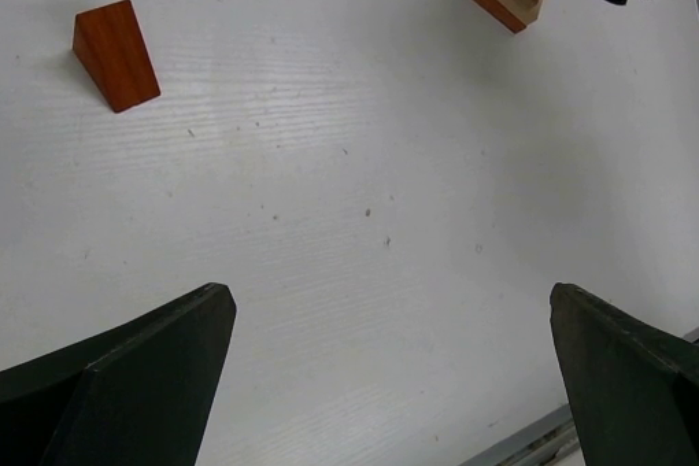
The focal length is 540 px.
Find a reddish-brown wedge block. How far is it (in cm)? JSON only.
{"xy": [108, 41], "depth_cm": 27.9}
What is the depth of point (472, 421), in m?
0.426
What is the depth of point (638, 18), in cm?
62.4
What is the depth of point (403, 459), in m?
0.387
